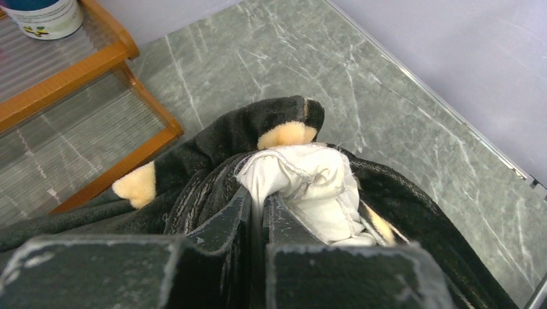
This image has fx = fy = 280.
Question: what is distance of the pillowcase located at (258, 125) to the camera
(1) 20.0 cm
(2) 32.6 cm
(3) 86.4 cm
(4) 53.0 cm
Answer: (1)

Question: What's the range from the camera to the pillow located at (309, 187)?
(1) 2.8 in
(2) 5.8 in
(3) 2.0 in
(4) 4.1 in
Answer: (2)

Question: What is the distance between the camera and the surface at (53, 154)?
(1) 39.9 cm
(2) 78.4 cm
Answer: (1)

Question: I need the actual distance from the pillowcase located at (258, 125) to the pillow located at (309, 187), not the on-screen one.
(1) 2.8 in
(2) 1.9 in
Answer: (1)

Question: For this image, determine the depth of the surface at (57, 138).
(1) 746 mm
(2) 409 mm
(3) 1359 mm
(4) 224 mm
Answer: (2)

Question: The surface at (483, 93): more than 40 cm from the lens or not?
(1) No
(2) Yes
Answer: (2)

